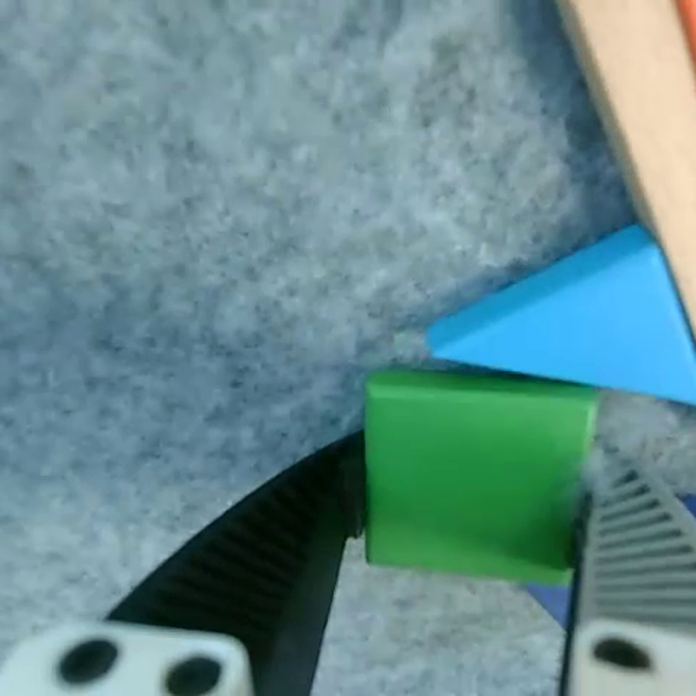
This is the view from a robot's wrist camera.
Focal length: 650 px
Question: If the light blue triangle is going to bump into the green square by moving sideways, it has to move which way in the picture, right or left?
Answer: Left.

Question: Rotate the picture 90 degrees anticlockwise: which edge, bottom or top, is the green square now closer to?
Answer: Top.

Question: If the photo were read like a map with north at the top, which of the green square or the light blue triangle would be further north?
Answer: The light blue triangle.

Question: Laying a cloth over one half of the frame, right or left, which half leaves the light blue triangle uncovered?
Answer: Left.

